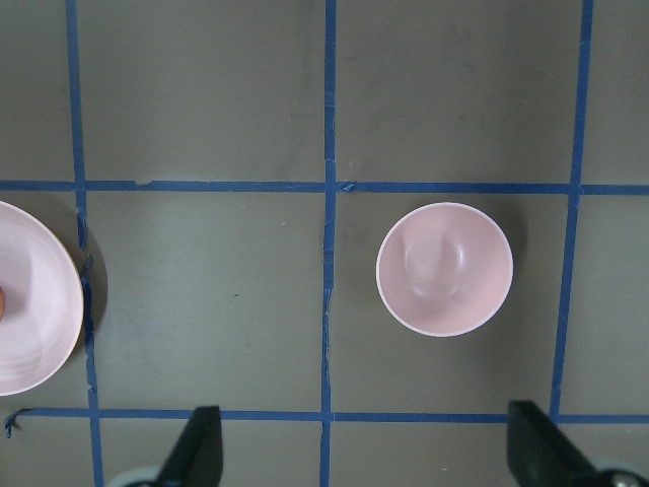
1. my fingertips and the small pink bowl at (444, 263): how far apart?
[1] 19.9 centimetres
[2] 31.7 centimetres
2
